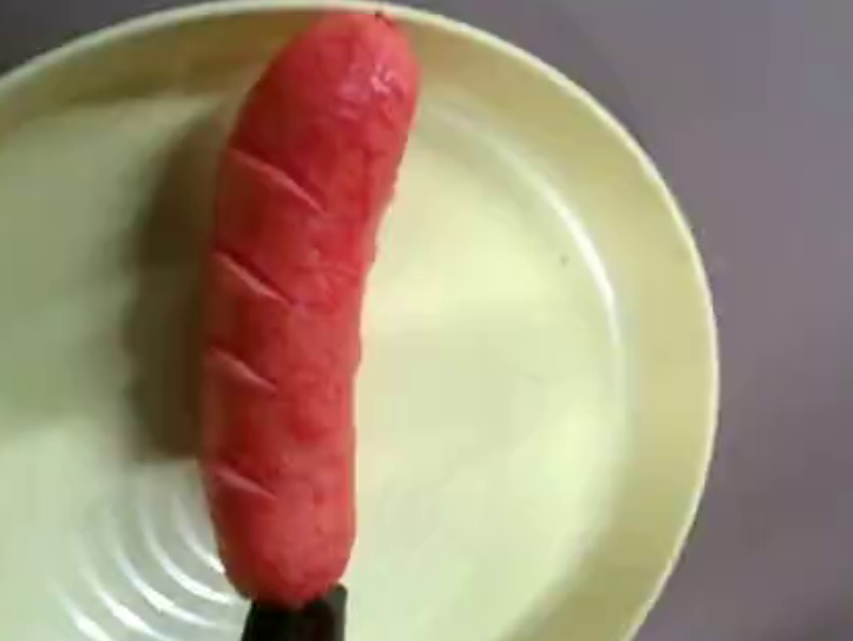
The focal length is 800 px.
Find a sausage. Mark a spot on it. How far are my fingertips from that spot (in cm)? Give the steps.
Where the fingertips would meet: at (303, 631), depth ≈ 15.6 cm
Sausage: at (312, 155), depth ≈ 11.5 cm
Forward = object depth − fingertip depth = 11.5 − 15.6 = -4.1 cm
Right of the fingertips ≈ 0.3 cm
Down from the fingertips ≈ -8.2 cm
Distance = √(forward² + right² + down²) = √((-4.1)² + 0.3² + (-8.2)²) = 9.2 cm
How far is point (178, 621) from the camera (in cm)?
16.7
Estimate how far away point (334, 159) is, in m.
0.12
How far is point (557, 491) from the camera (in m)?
0.19
